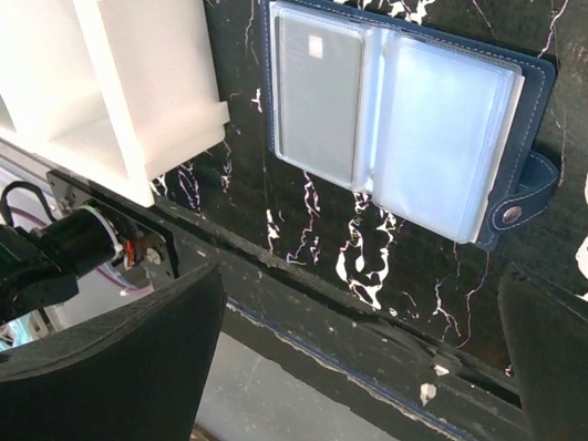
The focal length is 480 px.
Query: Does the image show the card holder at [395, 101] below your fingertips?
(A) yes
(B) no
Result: B
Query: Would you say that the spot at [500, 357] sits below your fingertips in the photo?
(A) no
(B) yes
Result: B
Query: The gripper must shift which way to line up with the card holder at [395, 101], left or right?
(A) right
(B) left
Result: A
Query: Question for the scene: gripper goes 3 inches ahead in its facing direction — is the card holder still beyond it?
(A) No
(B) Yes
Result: B
